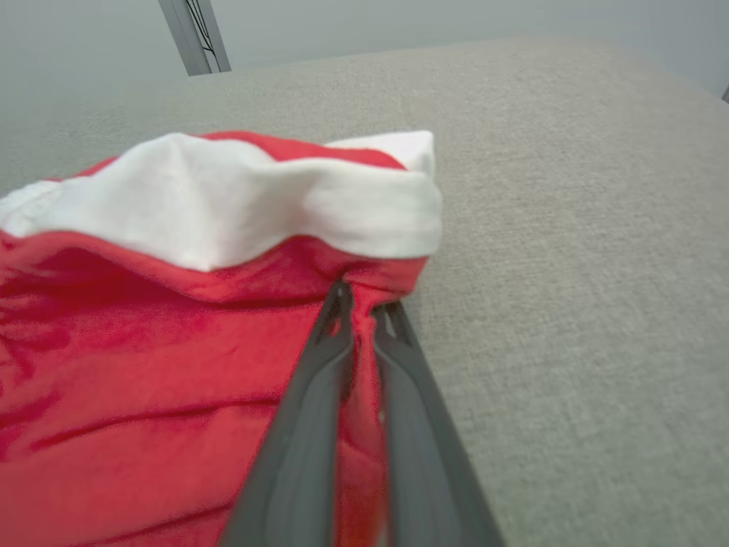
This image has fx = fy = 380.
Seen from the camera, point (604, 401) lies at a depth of 114mm.
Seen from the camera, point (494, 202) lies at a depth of 171mm.
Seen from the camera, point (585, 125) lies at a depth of 213mm.
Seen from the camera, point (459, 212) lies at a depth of 168mm.
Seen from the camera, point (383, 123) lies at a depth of 223mm.
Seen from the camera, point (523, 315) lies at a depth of 133mm.
